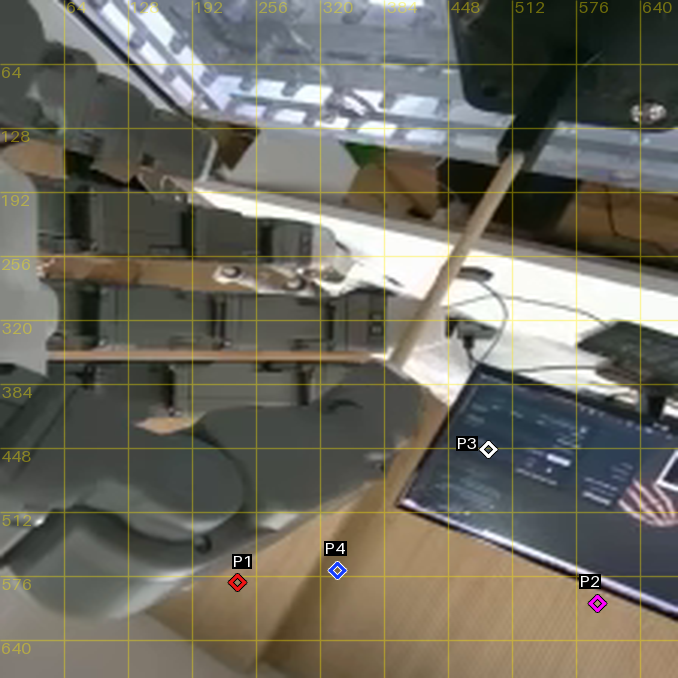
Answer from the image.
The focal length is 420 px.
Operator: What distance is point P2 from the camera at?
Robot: 2.23 m
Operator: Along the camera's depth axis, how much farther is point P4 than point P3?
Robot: 1.71 m
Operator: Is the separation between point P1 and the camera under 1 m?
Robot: no
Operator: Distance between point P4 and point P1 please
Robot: 0.46 m
